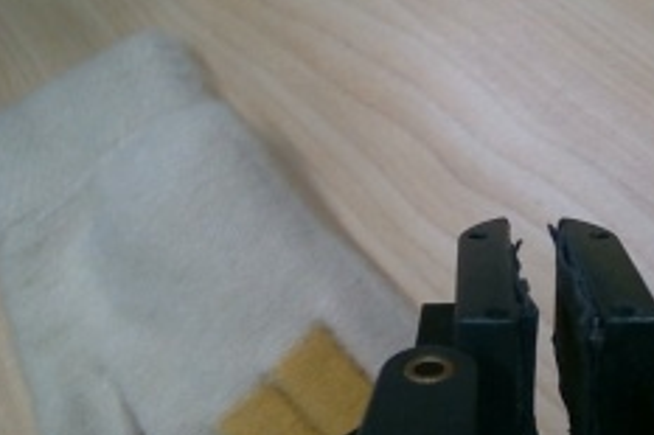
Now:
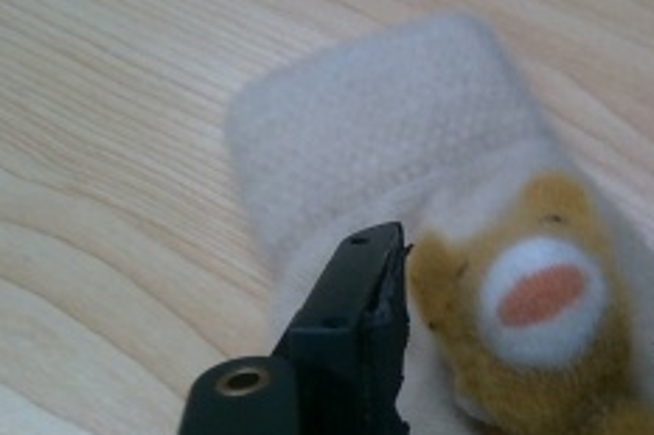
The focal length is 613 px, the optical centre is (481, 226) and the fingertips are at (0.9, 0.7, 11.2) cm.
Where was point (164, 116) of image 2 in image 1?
[649, 103]
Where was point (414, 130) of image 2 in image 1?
out of view
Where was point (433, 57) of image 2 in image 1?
out of view
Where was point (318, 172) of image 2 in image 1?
out of view
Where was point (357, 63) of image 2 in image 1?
out of view
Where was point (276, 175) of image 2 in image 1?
out of view
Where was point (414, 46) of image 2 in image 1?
out of view
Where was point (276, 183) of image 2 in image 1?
out of view
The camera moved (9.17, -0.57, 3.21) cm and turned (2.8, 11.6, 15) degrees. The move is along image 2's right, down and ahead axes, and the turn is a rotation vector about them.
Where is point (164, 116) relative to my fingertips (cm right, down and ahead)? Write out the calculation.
Same point in image 1: (649, 103)
Lens distortion: small
Without the rotation = (649, 103) rotated by (-2.8, -11.6, -15) degrees = (489, 115)
Shift in x = 489 - 164 = 325 px
Pixels from centre = 489 - 481 = 8 px
Depth = (focal length * move right - pixels from centre * move ahead) / shift = (613 * 9.17 - 8 * 3.21) / 325 = (5621.21 - 25.68) / 325 = 5595.53 / 325 = 17.2 cm
Right of the camera = (x - centre x) * depth / focal length = (164 - 481) * 17.2 / 613 = -8.9 cm
Down from the camera = (y - centre y) * depth / focal length = (116 - 226) * 17.2 / 613 = -3.1 cm
Offset = (right, down, depth) - fingertips = (-8.9, -3.1, 17.2) - (0.9, 0.7, 11.2) = (-9.8, -3.8, 6.0) cm
Between the fingers? no
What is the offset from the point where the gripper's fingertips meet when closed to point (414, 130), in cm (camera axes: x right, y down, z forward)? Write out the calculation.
Same point in image 1: out of view, so can't triangulate
Estimated depth: about 14.9 cm
Right of the camera = (x - centre x) * depth / focal length = (414 - 481) * 14.9 / 613 = -1.6 cm
Down from the camera = (y - centre y) * depth / focal length = (130 - 226) * 14.9 / 613 = -2.3 cm
Offset = (right, down, depth) - fingertips = (-1.6, -2.3, 14.9) - (0.9, 0.7, 11.2) = (-2.5, -3.0, 3.7) cm
Between the fingers? no
